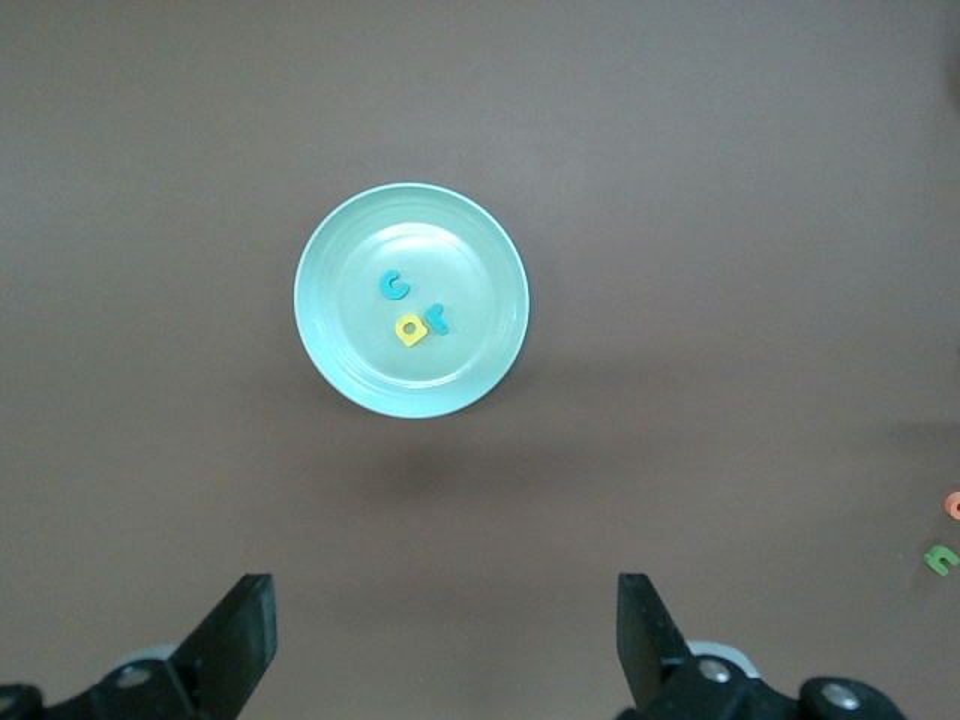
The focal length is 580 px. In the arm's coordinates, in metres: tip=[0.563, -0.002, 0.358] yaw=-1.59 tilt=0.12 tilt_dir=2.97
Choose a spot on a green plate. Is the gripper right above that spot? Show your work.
Green plate: at (411, 293)
Where the gripper would land: (480, 352)
Gap right in the image ≈ -0.059 m
Gap up in the image ≈ 0.053 m
Image right, in the arm's axes = (cos(yaw), sin(yaw)) = (cos(-1.59), sin(-1.59)) = (-0.019, -1.000)
Image up, in the arm's axes = (-sin(yaw), cos(yaw)) = (1.000, -0.019)
Move = gap right × image right + gap up × image up = -0.059 × (-0.019, -1.000) + 0.053 × (1.000, -0.019) = (0.054, 0.058) m
New position = tip + move = (0.563, -0.002) + (0.054, 0.058) = (0.617, 0.056) m
Distance to move = √(0.054² + 0.058²) = 0.079 m
Lined up (within 0.02 m)? 0.079 ≥ 0.02, so no
